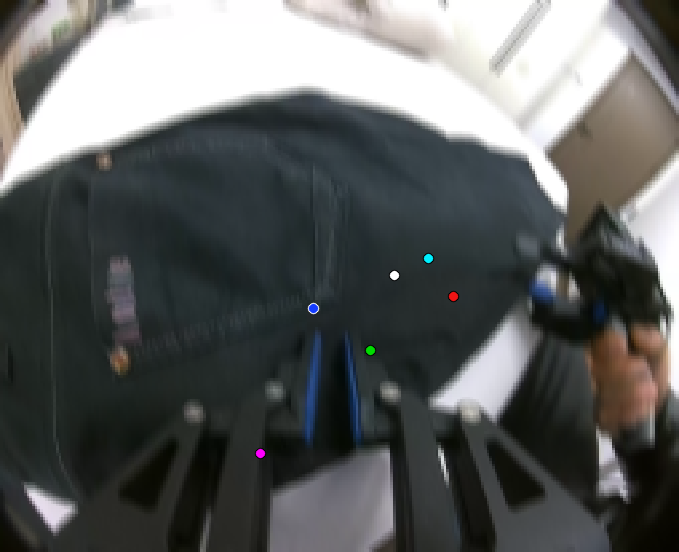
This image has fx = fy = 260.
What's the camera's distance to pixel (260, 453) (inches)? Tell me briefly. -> The photo places pixel (260, 453) at a depth of 2.1 in.
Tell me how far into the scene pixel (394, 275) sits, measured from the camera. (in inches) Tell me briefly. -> The z-distance from the camera to pixel (394, 275) is 6.3 in.
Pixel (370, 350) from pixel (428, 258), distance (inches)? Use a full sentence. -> The real-world distance between pixel (370, 350) and pixel (428, 258) is approximately 3.1 in.
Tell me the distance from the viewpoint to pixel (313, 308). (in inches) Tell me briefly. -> The z-distance from the camera to pixel (313, 308) is 5.3 in.
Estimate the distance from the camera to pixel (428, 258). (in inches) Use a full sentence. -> From the viewpoint of this photo, pixel (428, 258) is 6.8 in away.
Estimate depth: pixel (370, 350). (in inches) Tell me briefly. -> From the lens, pixel (370, 350) is about 5.4 in away.
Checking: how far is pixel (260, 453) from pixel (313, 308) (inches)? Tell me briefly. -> The estimated distance from pixel (313, 308) to pixel (260, 453) is 3.4 in.
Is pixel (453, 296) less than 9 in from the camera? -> Yes
